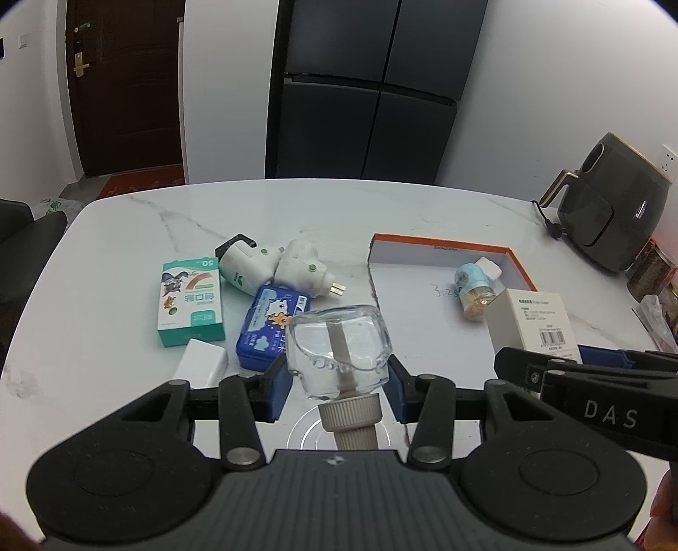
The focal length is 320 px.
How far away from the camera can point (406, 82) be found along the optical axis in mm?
1127

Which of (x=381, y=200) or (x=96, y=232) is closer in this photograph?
(x=96, y=232)

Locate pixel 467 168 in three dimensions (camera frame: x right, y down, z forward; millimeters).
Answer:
(619, -588, 1352)

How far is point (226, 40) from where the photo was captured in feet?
2.691

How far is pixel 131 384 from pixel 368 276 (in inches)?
12.51

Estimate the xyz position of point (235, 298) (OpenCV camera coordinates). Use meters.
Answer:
(-0.122, 0.010, 0.360)

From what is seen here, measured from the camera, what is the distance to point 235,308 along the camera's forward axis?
0.350m

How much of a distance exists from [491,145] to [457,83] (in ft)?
1.124

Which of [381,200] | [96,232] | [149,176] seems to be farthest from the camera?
[149,176]

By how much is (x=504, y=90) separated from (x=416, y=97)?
0.399 meters

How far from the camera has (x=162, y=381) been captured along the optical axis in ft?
0.893

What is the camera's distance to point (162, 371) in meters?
0.279

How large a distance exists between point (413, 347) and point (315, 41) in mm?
1183

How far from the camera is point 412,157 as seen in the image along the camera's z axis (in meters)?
1.415

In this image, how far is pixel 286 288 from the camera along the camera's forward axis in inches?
13.79

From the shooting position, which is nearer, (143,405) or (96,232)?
(143,405)

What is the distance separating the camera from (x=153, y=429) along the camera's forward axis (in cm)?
6.2

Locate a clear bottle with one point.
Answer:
[337, 346]
